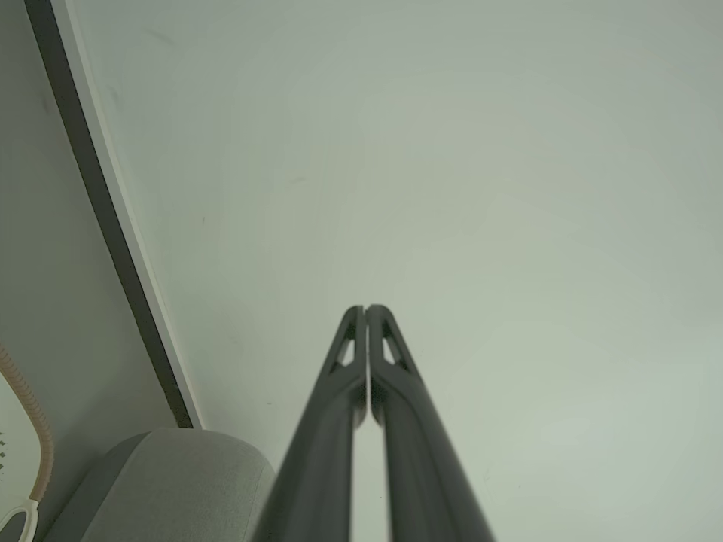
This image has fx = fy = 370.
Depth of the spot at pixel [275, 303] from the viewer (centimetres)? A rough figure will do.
Depth: 74 cm.
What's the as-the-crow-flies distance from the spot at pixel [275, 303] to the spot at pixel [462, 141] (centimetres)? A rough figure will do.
My estimate is 46 cm.
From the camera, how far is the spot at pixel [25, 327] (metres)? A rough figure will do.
0.51 m from the camera.
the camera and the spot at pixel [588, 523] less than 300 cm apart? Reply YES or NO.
YES
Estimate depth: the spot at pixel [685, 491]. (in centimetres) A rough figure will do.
Roughly 99 cm from the viewpoint.
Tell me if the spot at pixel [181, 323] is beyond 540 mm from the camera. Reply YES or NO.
YES
